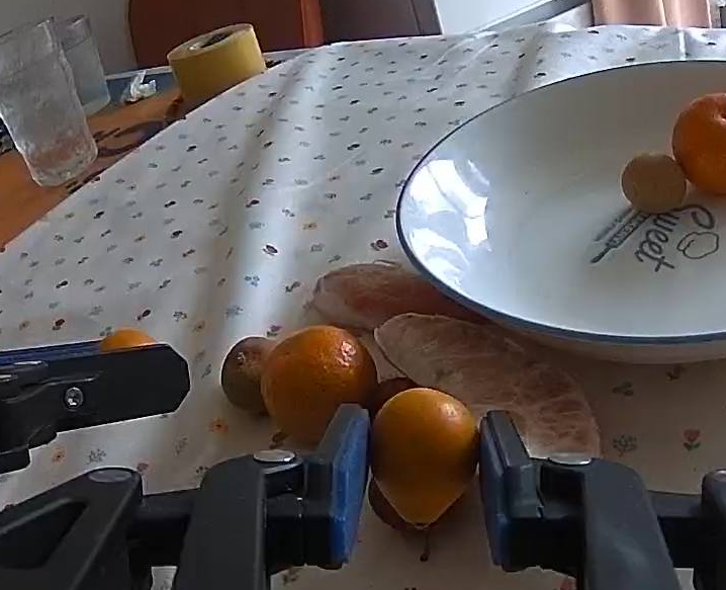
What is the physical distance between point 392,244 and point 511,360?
0.127 metres

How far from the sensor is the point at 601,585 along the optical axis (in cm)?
6.6

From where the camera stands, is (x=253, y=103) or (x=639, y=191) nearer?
(x=639, y=191)

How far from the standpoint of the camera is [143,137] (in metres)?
0.609

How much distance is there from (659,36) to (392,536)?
1.329 feet

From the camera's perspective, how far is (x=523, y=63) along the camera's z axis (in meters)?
0.493

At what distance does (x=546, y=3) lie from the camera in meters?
1.147

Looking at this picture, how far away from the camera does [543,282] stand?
280 mm

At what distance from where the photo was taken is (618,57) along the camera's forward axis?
0.462 metres

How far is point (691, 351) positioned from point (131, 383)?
14.7 centimetres

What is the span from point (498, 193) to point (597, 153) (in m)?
0.054

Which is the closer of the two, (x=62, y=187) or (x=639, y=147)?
(x=639, y=147)

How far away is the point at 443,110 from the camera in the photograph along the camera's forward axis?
459 mm

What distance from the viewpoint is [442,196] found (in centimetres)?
30.6

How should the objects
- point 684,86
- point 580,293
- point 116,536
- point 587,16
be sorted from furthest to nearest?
point 587,16, point 684,86, point 580,293, point 116,536

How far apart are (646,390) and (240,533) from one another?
0.182 metres

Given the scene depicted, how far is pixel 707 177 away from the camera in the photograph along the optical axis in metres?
0.282

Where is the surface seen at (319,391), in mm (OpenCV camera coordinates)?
(-14, 30, 238)

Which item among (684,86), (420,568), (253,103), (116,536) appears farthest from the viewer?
(253,103)

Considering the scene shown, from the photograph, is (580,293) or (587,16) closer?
(580,293)

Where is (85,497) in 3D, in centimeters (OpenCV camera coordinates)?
(-3.5, 2.6, 8.8)

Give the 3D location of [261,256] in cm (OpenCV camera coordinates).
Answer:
(-4.8, -1.8, 35.4)

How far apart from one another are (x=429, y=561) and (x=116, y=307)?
227 millimetres
